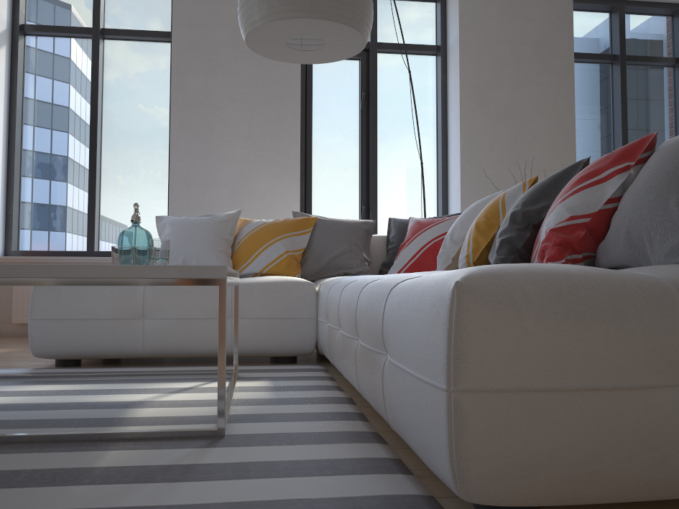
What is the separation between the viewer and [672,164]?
1.58 m

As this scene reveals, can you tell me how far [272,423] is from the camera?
1763mm

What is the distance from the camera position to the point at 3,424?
175 centimetres

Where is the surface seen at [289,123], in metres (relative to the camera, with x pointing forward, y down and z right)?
(5.01, -1.03, -0.39)

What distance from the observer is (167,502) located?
113 cm

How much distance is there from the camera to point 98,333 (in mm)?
2984

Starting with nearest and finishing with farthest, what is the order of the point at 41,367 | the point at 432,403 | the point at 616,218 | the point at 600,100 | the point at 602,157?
the point at 432,403 → the point at 616,218 → the point at 602,157 → the point at 41,367 → the point at 600,100

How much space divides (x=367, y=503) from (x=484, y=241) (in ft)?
5.46

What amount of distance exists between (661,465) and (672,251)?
0.63 metres

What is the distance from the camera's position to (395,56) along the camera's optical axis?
18.4 ft

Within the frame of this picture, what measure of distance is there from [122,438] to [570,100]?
189 inches

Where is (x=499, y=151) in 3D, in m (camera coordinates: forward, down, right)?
(5.21, -0.85, 1.31)

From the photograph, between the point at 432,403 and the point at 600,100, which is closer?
the point at 432,403

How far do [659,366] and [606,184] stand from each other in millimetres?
953

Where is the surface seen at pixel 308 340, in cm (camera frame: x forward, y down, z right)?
(311, 42, -15)

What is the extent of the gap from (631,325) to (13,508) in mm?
1083

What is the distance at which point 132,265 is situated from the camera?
1605 millimetres

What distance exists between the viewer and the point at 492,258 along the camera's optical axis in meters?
2.38

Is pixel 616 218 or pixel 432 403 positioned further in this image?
pixel 616 218

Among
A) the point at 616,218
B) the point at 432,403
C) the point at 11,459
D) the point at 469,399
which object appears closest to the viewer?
the point at 469,399

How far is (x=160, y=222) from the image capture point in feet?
13.0

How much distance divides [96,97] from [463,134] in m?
2.99

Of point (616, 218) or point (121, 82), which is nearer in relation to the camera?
point (616, 218)
